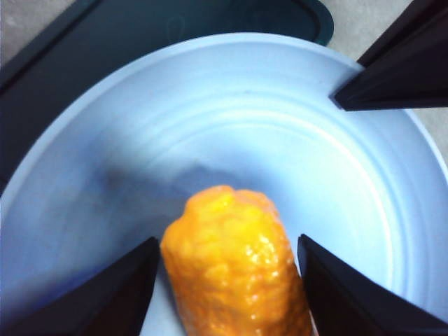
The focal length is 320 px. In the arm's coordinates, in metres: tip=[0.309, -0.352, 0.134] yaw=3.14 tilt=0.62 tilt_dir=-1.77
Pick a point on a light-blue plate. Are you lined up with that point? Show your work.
Light-blue plate: pixel (280, 126)
Where the gripper would land if it went straight down: (231, 244)
Offset right in the picture ≈ 0.025 m
Offset up in the picture ≈ 0.054 m
Picture right, in the arm's axes = (cos(yaw), sin(yaw)) = (cos(3.14), sin(3.14)) = (-1.000, 0.002)
Picture up, in the arm's axes = (-sin(yaw), cos(yaw)) = (-0.002, -1.000)
Move = offset right × picture right + offset up × picture up = 0.025 × (-1.000, 0.002) + 0.054 × (-0.002, -1.000) = (-0.025, -0.054) m
New position = tip + move = (0.309, -0.352) + (-0.025, -0.054) = (0.284, -0.406) m
Distance to move = √((-0.025)² + (-0.054)²) = 0.060 m
Lined up (within 0.02 m)? 0.060 ≥ 0.02, so no
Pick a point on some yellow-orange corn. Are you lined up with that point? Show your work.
Yellow-orange corn: pixel (234, 269)
Where the gripper would land if it went straight down: (231, 244)
Offset right in the picture ≈ -0.002 m
Offset up in the picture ≈ -0.008 m
Picture right, in the arm's axes = (cos(yaw), sin(yaw)) = (cos(3.14), sin(3.14)) = (-1.000, 0.002)
Picture up, in the arm's axes = (-sin(yaw), cos(yaw)) = (-0.002, -1.000)
Move = offset right × picture right + offset up × picture up = -0.002 × (-1.000, 0.002) + (-0.008) × (-0.002, -1.000) = (0.002, 0.008) m
New position = tip + move = (0.309, -0.352) + (0.002, 0.008) = (0.311, -0.344) m
Distance to move = √(0.002² + 0.008²) = 0.008 m
Lined up (within 0.02 m)? 0.008 < 0.02, so yes
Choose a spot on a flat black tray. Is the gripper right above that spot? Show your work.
Flat black tray: pixel (140, 35)
Where the gripper would land if it went straight down: (231, 244)
Offset right in the picture ≈ -0.055 m
Offset up in the picture ≈ 0.156 m
Picture right, in the arm's axes = (cos(yaw), sin(yaw)) = (cos(3.14), sin(3.14)) = (-1.000, 0.002)
Picture up, in the arm's axes = (-sin(yaw), cos(yaw)) = (-0.002, -1.000)
Move = offset right × picture right + offset up × picture up = -0.055 × (-1.000, 0.002) + 0.156 × (-0.002, -1.000) = (0.055, -0.156) m
New position = tip + move = (0.309, -0.352) + (0.055, -0.156) = (0.364, -0.508) m
Distance to move = √(0.055² + (-0.156)²) = 0.165 m
Lined up (within 0.02 m)? 0.165 ≥ 0.02, so no
